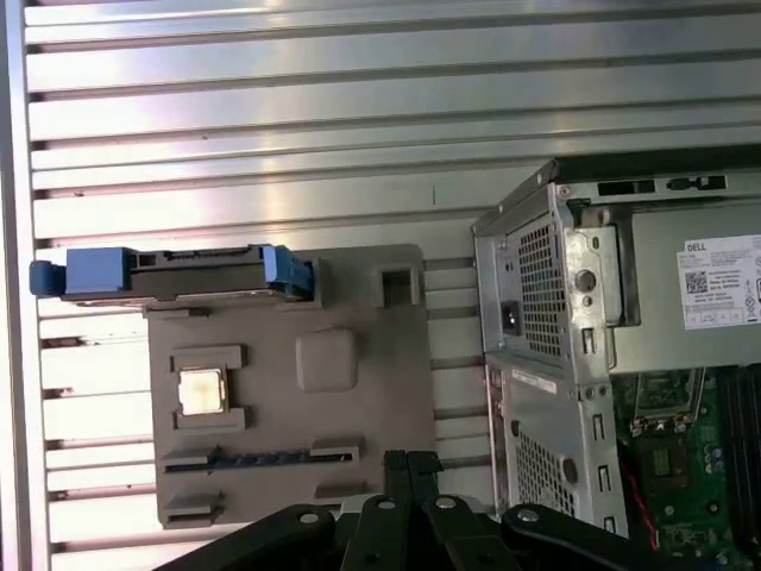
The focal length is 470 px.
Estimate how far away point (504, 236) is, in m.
0.34
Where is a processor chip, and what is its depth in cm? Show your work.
Pixel: (202, 391)
Edges: (178, 393), (224, 389)
Span in pixels = sqrt((224 - 178)^2 + (393 - 389)^2) = 46 px
Physical span ≈ 3.5 cm
Depth = focal length * physical span / span in pixels = 470 * 3.5 / 46 = 35.8 cm
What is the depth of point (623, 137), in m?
0.39
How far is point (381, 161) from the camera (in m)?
0.38
